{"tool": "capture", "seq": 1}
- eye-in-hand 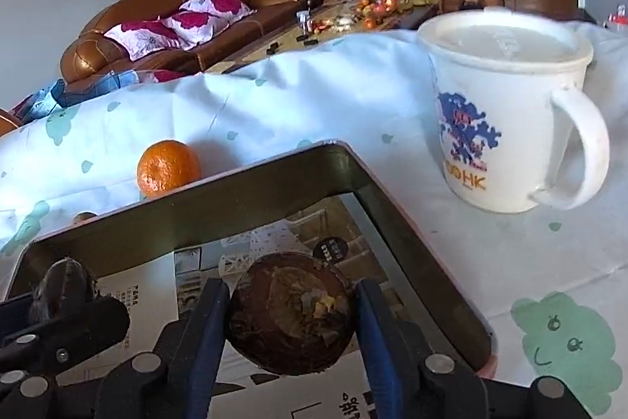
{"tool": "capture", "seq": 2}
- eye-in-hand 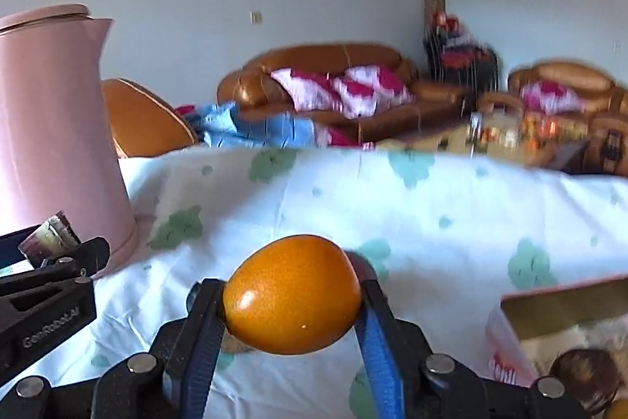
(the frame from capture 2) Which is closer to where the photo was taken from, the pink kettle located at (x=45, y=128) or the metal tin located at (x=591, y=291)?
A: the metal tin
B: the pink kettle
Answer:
A
